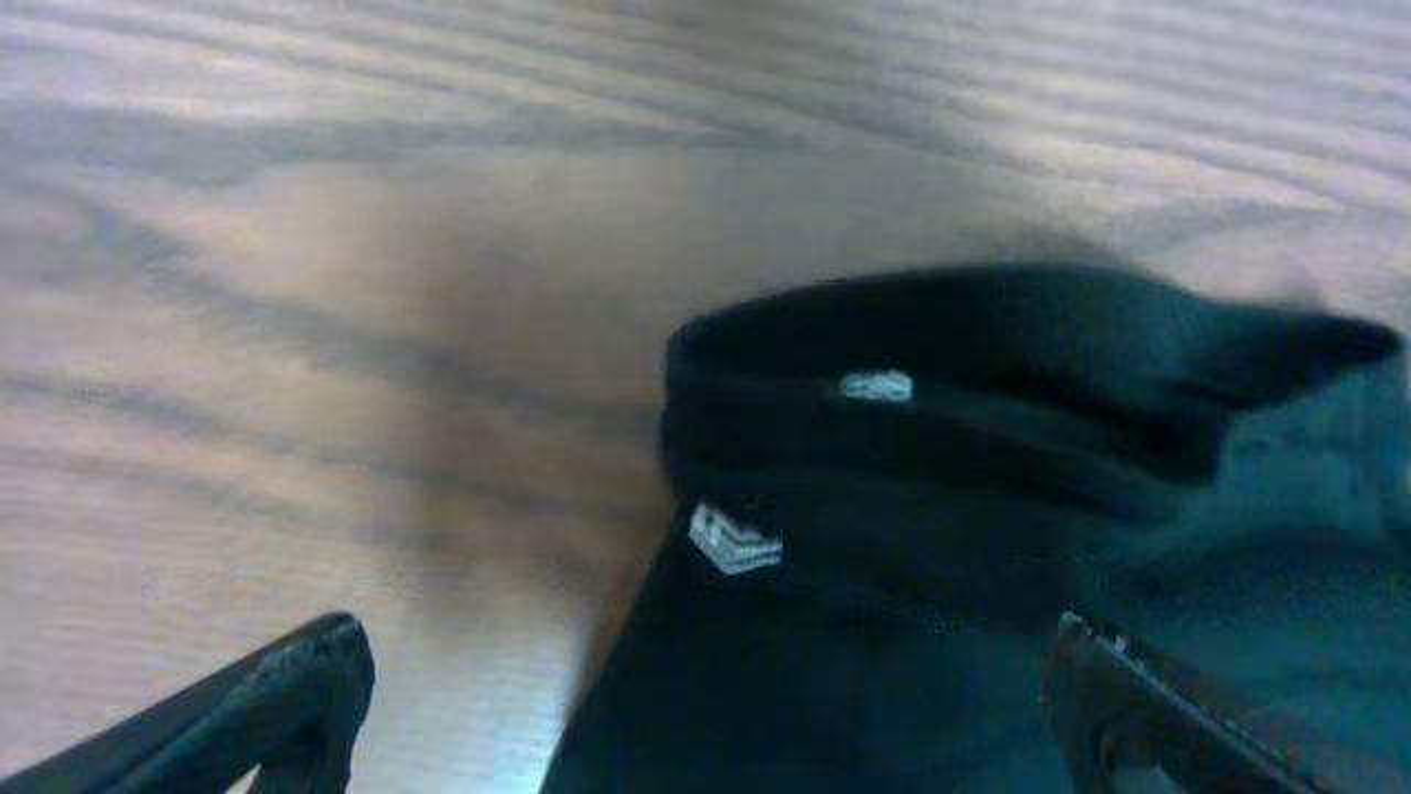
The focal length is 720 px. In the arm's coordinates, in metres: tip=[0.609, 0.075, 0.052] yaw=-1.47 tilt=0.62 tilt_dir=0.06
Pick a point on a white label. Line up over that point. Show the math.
White label: at (733, 541)
Going straight down, the gripper lands at: (700, 611)
Error right in the picture ≈ 0.006 m
Error up in the picture ≈ 0.013 m
Picture right, in the arm's axes = (cos(yaw), sin(yaw)) = (cos(-1.47), sin(-1.47)) = (0.101, -0.995)
Picture up, in the arm's axes = (-sin(yaw), cos(yaw)) = (0.995, 0.101)
Move = error right * picture right + error up * picture up = 0.006 * (0.101, -0.995) + 0.013 * (0.995, 0.101) = (0.014, -0.005) m
Goal = tip + move = (0.609, 0.075) + (0.014, -0.005) = (0.623, 0.070) m
Distance to move = sqrt(0.014^2 + (-0.005)^2) = 0.015 m
Lined up before the move (within 0.02 m)? 0.015 < 0.02, so yes
